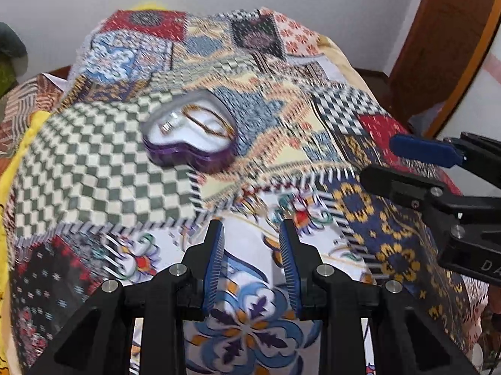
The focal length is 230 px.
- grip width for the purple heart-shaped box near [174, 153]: 9.8cm
